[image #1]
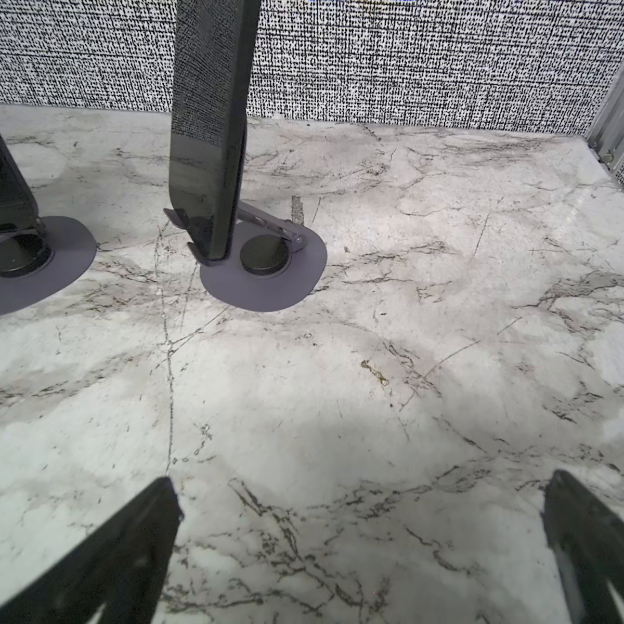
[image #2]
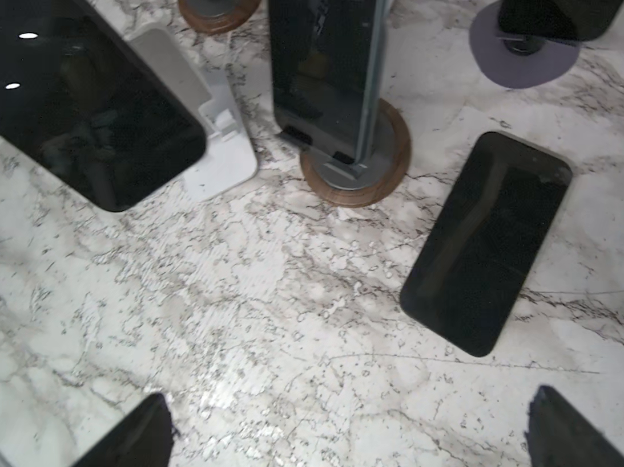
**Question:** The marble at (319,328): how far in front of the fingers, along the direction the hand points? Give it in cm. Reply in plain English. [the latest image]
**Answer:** About 15.7 centimetres, forward only.

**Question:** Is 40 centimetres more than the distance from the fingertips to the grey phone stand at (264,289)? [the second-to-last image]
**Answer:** yep

